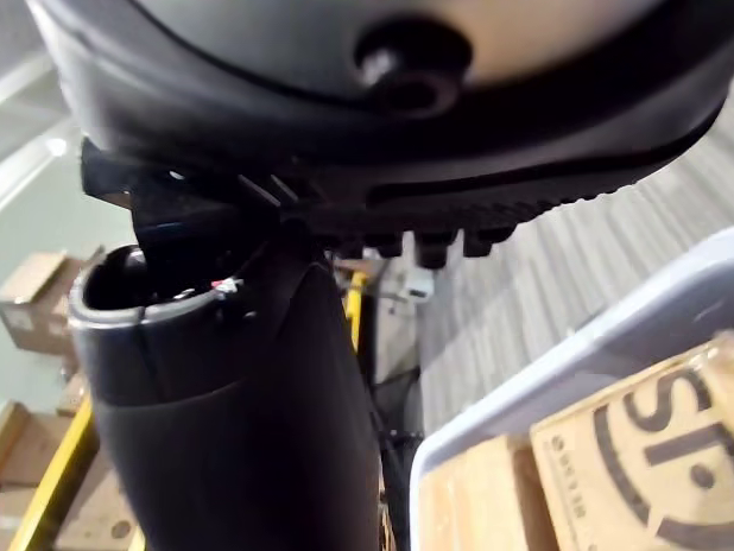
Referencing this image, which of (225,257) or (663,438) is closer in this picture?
(225,257)

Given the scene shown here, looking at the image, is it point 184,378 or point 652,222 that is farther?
point 652,222

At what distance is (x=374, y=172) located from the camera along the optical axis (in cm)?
6.1

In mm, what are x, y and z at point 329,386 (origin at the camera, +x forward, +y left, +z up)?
(78, 8, -24)

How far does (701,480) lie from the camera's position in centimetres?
13.9

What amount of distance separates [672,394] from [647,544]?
2.62 inches

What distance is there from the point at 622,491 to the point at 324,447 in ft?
0.558

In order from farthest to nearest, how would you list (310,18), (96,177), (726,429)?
(726,429) > (96,177) > (310,18)

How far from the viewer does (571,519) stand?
18.5 centimetres

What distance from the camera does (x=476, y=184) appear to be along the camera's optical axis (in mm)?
66

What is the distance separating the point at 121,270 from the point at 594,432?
0.215 m

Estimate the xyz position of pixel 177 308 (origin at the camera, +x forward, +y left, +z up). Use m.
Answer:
(0.058, 0.030, -0.005)

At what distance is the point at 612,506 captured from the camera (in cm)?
16.8

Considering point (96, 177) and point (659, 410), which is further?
point (659, 410)

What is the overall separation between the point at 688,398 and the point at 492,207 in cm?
14.9

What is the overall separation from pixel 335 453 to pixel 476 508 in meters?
0.212

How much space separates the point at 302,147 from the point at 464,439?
0.880 feet

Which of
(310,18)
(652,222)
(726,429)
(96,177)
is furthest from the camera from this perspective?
(652,222)

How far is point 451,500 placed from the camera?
0.260 m

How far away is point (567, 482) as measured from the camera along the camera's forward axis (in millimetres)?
191

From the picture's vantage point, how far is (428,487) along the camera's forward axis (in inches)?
11.42

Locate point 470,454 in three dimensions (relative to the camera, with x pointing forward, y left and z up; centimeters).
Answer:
(25.5, -7.4, -12.8)

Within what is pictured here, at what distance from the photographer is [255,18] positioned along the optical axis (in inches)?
1.77
